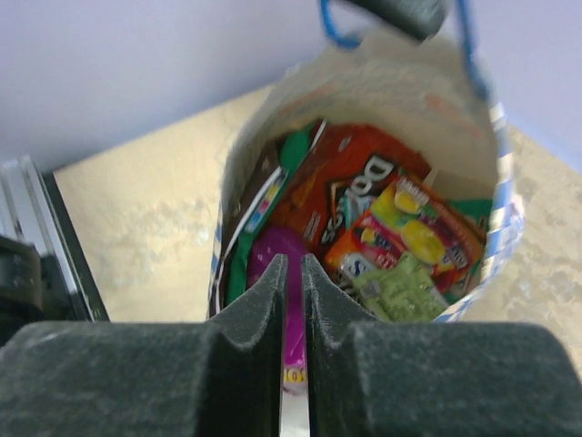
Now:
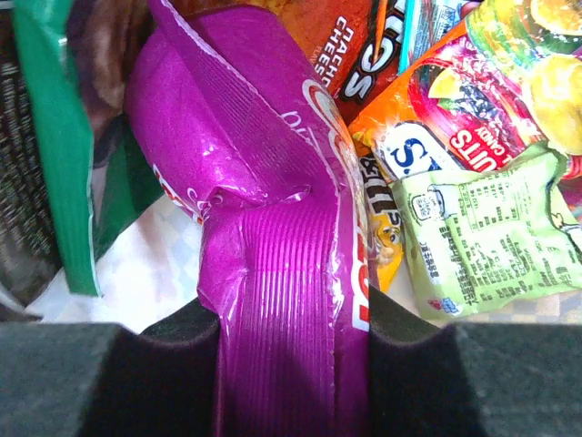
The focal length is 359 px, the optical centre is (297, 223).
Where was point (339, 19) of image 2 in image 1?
[313, 212]
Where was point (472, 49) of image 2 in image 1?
[375, 219]
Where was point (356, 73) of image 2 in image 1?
[325, 231]
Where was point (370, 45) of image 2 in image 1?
[330, 218]
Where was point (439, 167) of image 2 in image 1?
[370, 272]
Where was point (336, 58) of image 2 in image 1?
[314, 227]
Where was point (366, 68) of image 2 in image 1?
[330, 228]
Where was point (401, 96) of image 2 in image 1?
[349, 240]
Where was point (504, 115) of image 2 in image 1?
[395, 247]
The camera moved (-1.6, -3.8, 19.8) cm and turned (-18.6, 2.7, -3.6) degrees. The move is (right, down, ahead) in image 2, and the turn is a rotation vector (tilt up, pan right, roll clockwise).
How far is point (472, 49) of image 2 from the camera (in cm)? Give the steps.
Match in image 1: (375, 219)
Lens distortion: small
Without the rotation = (375, 219) rotated by (18.6, -2.7, 3.6) degrees = (365, 103)
Disparity in x = 365 - 472 = -107 px
Pixels from centre = 365 - 297 = 68 px
Depth = (focal length × move right - pixels from centre × move ahead) / disparity = (359 × (-1.6) - 68 × 19.8) / (-107) = (-574.4 - 1346.4) / (-107) = -1920.8 / (-107) = 18.0 cm
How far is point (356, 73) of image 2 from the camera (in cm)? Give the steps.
Match in image 1: (325, 231)
Lens distortion: small
Without the rotation = (325, 231) rotated by (18.6, -2.7, 3.6) degrees = (312, 113)
Disparity in x = 312 - 356 = -44 px
Pixels from centre = 312 - 297 = 15 px
Depth = (focal length × move right - pixels from centre × move ahead) / disparity = (359 × (-1.6) - 15 × 19.8) / (-44) = (-574.4 - 297) / (-44) = -871.4 / (-44) = 19.8 cm
